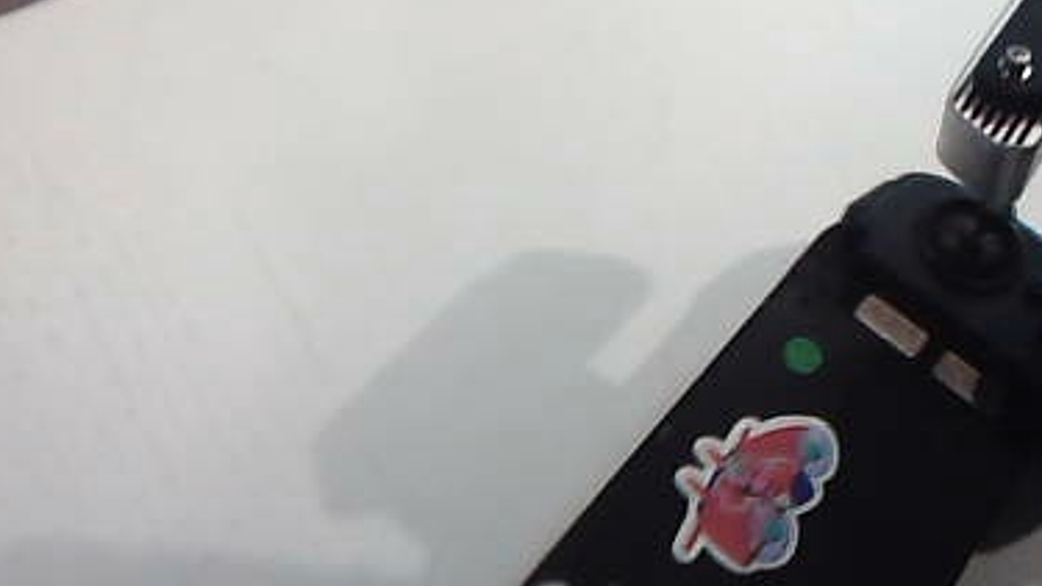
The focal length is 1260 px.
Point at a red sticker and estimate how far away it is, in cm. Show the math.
Pixel: (759, 476)
Opposite edges: (755, 417), (755, 570)
Span in the image = 570 - 417 = 153 px
Actual span ≈ 3.7 cm
Depth = focal length · actual span / span in the image = 1260 · 3.7 / 153 = 30.5 cm
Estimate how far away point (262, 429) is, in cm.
32.4
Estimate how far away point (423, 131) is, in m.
0.379
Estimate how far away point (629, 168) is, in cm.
38.9
